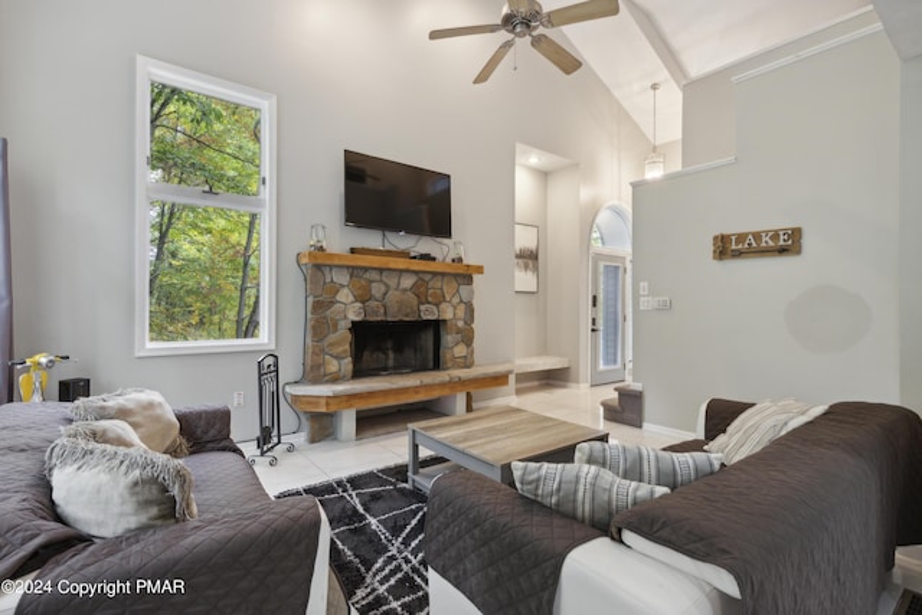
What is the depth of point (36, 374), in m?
2.568
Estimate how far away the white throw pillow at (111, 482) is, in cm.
107.3
